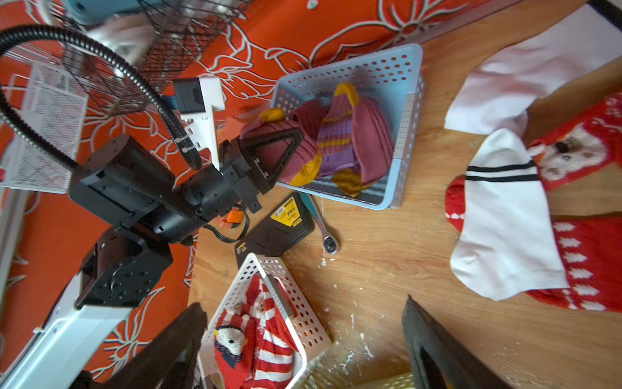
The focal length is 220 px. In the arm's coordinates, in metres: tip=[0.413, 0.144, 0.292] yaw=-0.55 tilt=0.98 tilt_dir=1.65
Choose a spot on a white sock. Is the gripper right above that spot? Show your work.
White sock: pixel (506, 261)
Where the gripper would land: (438, 275)
Gap right in the picture ≈ 0.072 m
Gap up in the picture ≈ 0.020 m
Picture right, in the arm's axes = (cos(yaw), sin(yaw)) = (cos(-0.55), sin(-0.55)) = (0.853, -0.523)
Picture up, in the arm's axes = (-sin(yaw), cos(yaw)) = (0.523, 0.853)
Move = gap right × picture right + gap up × picture up = 0.072 × (0.853, -0.523) + 0.020 × (0.523, 0.853) = (0.072, -0.021) m
Target = tip + move = (0.413, 0.144) + (0.072, -0.021) = (0.485, 0.123) m
Distance to move = √(0.072² + (-0.021)²) = 0.075 m
Lined up (within 0.02 m)? 0.075 ≥ 0.02, so no
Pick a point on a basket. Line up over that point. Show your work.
Basket: pixel (383, 73)
Where the gripper would land: (438, 275)
Gap right in the picture ≈ -0.028 m
Gap up in the picture ≈ 0.288 m
Picture right, in the arm's axes = (cos(yaw), sin(yaw)) = (cos(-0.55), sin(-0.55)) = (0.853, -0.523)
Picture up, in the arm's axes = (-sin(yaw), cos(yaw)) = (0.523, 0.853)
Move = gap right × picture right + gap up × picture up = -0.028 × (0.853, -0.523) + 0.288 × (0.523, 0.853) = (0.127, 0.260) m
Target = tip + move = (0.413, 0.144) + (0.127, 0.260) = (0.540, 0.404) m
Distance to move = √(0.127² + 0.260²) = 0.289 m
Lined up before the move (within 0.02 m)? 0.289 ≥ 0.02, so no
